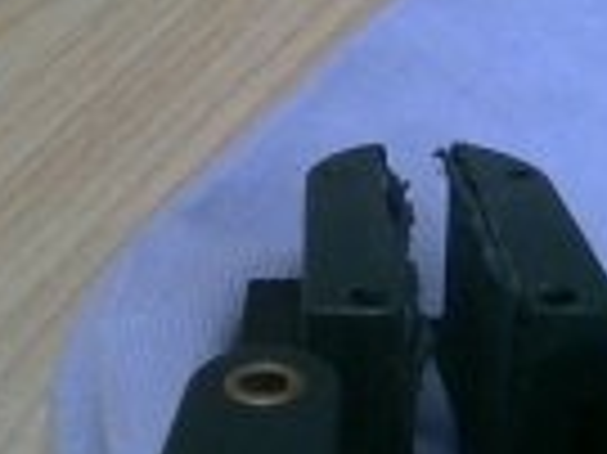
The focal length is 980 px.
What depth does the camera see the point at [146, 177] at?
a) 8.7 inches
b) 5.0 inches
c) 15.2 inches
b
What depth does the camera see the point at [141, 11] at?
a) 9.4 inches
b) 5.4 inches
b
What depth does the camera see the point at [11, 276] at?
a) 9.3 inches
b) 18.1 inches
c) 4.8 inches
c
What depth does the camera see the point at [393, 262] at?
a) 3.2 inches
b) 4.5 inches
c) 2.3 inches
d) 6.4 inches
a
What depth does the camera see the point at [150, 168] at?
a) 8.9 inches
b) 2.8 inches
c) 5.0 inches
c
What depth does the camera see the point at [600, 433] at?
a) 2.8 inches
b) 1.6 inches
a
